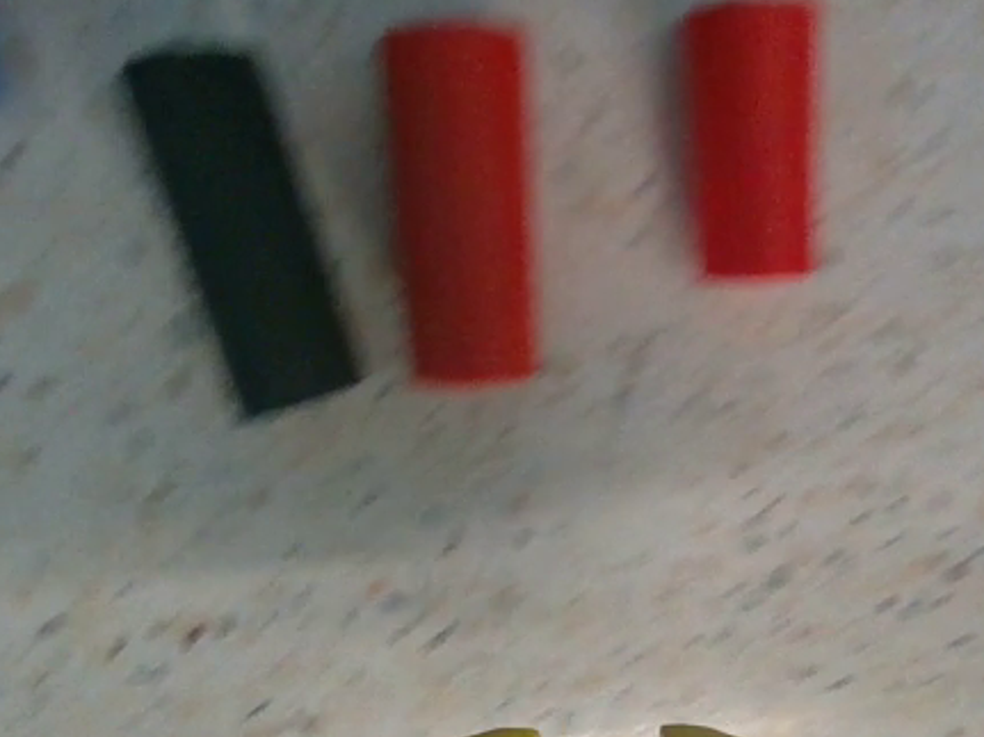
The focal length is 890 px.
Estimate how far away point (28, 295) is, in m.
0.10
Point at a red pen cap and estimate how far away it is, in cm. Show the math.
Position in the image: (455, 74)
Edges: (451, 20), (466, 383)
Apparent size = sqrt((466 - 451)**2 + (383 - 20)**2) = 363 px
True size ~ 3.8 cm
Depth = focal length * true size / apparent size = 890 * 3.8 / 363 = 9.3 cm
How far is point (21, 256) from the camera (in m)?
0.10
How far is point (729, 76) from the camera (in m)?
0.10
